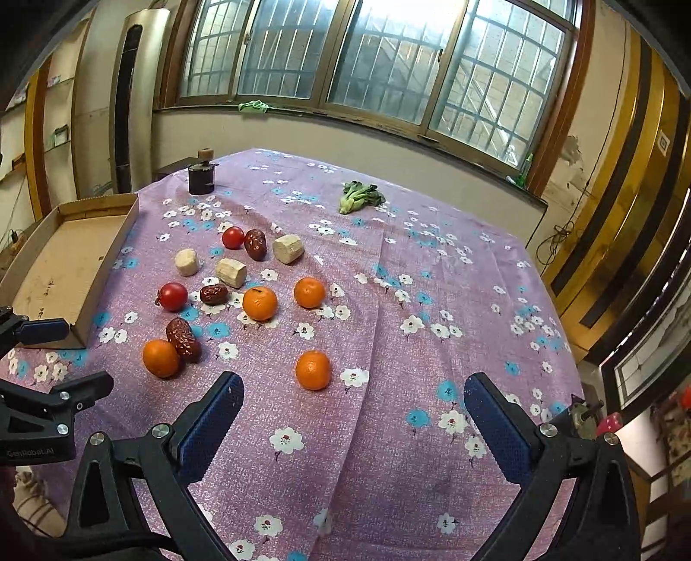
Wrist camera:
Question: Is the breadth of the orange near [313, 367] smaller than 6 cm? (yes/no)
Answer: Yes

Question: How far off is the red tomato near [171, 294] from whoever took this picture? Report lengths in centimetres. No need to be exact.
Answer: 23 cm

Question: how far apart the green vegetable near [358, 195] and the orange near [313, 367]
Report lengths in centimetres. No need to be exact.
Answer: 41 cm

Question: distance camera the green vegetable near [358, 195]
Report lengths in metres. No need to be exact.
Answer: 0.52 m

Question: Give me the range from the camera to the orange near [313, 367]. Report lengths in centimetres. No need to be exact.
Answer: 21 cm

